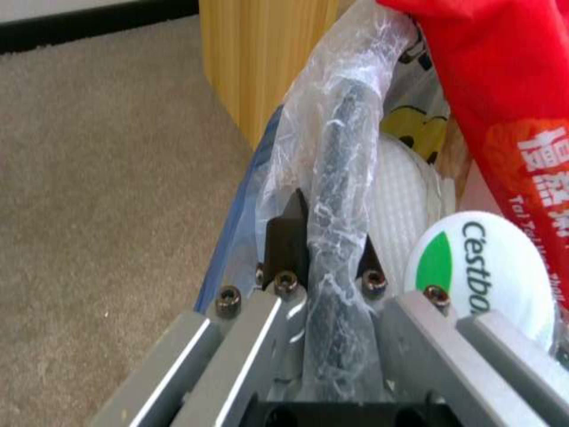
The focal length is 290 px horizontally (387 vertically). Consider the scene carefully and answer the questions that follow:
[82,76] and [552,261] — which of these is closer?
[552,261]

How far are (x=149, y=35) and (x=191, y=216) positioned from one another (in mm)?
500

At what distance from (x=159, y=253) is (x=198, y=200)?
100mm

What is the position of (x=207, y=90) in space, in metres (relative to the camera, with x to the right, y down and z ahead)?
(-0.184, -0.217, 0.681)

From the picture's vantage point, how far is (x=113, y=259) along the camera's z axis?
440 millimetres

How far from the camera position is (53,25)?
2.230 feet

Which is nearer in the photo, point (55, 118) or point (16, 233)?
point (16, 233)

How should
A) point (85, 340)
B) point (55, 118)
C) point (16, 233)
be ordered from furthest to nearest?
point (55, 118) > point (16, 233) > point (85, 340)

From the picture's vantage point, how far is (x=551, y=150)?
9.7 centimetres

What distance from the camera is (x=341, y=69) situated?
9.2cm

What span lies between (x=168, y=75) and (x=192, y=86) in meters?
0.069

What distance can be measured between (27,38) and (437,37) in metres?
0.900

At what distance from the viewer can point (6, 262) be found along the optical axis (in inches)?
16.45

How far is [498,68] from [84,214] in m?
0.554

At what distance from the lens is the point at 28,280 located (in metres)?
0.408

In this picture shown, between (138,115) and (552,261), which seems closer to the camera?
(552,261)

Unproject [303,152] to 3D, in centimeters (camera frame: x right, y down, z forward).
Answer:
(0.7, -1.8, 11.5)

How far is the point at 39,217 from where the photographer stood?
0.459 meters

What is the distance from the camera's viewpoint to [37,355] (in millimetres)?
363

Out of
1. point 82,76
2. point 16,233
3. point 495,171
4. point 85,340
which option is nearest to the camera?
point 495,171

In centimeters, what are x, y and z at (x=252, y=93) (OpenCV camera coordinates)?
(-5.9, -16.3, 52.7)

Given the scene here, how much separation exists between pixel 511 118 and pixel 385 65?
0.046 m

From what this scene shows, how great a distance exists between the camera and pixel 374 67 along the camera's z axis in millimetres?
90
